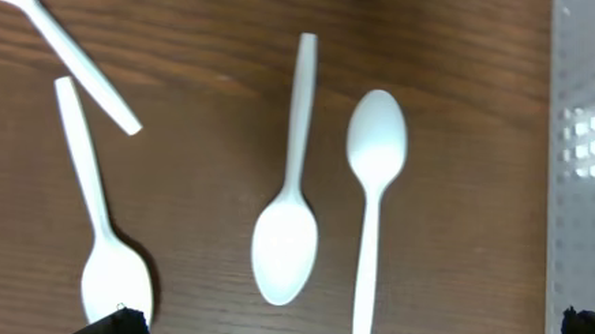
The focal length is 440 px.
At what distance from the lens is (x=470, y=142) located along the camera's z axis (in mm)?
280

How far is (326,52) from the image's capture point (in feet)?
0.950

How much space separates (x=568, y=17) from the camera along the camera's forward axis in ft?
0.856

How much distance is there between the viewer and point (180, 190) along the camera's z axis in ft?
0.926

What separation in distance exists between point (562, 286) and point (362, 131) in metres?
0.155

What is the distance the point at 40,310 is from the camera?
0.276 metres

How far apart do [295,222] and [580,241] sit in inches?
6.49

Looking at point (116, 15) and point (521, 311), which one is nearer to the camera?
point (521, 311)

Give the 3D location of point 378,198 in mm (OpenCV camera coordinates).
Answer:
(52, 20, 277)

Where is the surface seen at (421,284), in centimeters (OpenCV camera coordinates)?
(7.8, 7.4, 27.1)

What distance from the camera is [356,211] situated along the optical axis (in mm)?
277

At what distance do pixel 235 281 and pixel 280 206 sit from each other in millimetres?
54

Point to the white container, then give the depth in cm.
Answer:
[567,206], 24.9 cm

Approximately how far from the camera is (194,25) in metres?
0.294

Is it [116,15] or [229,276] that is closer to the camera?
[229,276]

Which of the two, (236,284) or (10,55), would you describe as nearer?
(236,284)

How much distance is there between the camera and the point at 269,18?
11.55 inches

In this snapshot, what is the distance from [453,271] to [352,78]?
0.461ft
